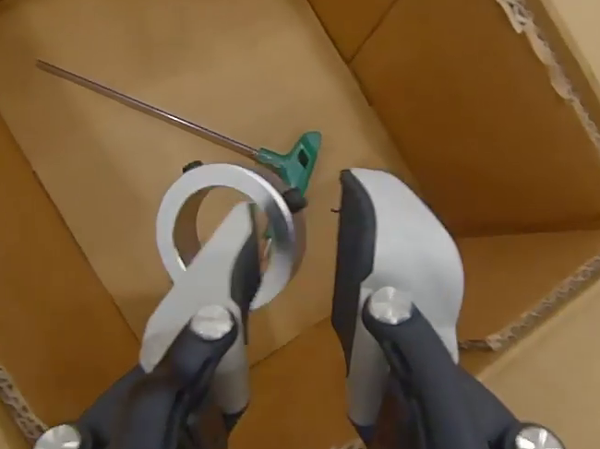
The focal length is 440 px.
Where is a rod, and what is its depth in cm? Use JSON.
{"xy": [45, 65], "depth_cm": 27.0}
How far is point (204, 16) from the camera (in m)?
0.295
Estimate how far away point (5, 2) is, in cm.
26.9
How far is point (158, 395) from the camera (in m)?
0.072
